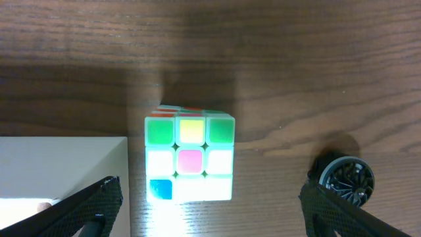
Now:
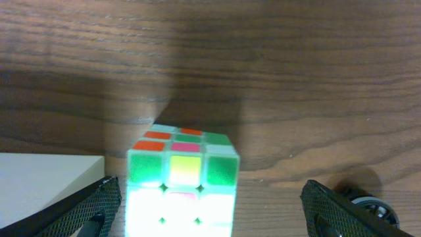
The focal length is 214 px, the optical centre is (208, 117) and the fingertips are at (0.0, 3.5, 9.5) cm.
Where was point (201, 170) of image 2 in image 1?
[205, 131]
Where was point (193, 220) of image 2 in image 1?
[200, 173]
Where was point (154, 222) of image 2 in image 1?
[169, 176]
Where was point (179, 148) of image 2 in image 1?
[186, 115]
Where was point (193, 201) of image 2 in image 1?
[199, 157]
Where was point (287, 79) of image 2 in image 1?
[272, 61]
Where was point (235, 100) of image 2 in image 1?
[228, 81]
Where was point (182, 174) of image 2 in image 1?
[189, 135]
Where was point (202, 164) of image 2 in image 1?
[205, 125]
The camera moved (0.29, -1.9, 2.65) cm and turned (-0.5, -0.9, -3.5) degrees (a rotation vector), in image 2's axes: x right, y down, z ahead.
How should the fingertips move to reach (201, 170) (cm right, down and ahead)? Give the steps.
In image 1: (205, 131)
Lens distortion: small
Without the rotation = (205, 131) rotated by (0.5, 0.9, 3.5) degrees = (208, 129)
Shift in y = 129 - 170 = -41 px
Pixels from centre = 129 - 117 = 12 px
Depth = (focal length · move down - pixels from centre · move ahead) / shift = (214 · (-1.9) - 12 · 2.65) / (-41) = (-406.6 - 31.8) / (-41) = -438.4 / (-41) = 10.7 cm
Right of the camera = (x - centre x) · depth / focal length = (201 - 208) · 10.7 / 214 = -0.3 cm
Down from the camera = (y - centre y) · depth / focal length = (170 - 117) · 10.7 / 214 = 2.6 cm
From the fingertips = (right, down, depth) - fingertips = (-0.3, 2.6, 10.7) - (0.0, 3.5, 9.5) = (-0.3, -0.9, 1.2) cm
Is that point where the fingertips would close? maybe
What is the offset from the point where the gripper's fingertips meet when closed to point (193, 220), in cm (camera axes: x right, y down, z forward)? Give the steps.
In image 1: (200, 173)
Lens distortion: small
Without the rotation = (200, 173) rotated by (0.5, 0.9, 3.5) degrees = (200, 170)
Shift in y = 170 - 220 = -50 px
Pixels from centre = 170 - 117 = 53 px
Depth = (focal length · move down - pixels from centre · move ahead) / shift = (214 · (-1.9) - 53 · 2.65) / (-50) = (-406.6 - 140.45) / (-50) = -547.05 / (-50) = 10.9 cm
Right of the camera = (x - centre x) · depth / focal length = (193 - 208) · 10.9 / 214 = -0.8 cm
Down from the camera = (y - centre y) · depth / focal length = (220 - 117) · 10.9 / 214 = 5.2 cm
From the fingertips = (right, down, depth) - fingertips = (-0.8, 5.2, 10.9) - (0.0, 3.5, 9.5) = (-0.8, 1.7, 1.4) cm
Is that point where the fingertips would close? no
